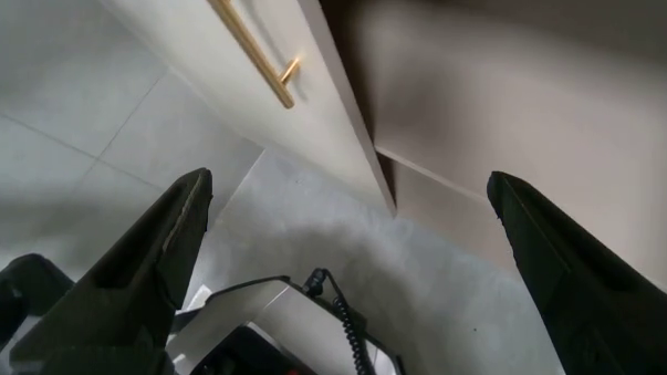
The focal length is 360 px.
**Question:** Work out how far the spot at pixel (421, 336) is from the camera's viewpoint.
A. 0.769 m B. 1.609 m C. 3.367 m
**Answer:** A

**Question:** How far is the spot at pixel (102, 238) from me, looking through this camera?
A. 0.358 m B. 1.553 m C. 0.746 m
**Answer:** C

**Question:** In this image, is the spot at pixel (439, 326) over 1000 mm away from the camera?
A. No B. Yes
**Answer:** A

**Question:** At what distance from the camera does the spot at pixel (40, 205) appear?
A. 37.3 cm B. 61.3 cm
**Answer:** B

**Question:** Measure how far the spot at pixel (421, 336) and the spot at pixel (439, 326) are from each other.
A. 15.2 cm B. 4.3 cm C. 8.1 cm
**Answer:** B

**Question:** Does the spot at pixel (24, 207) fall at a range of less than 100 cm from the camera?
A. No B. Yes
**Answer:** B

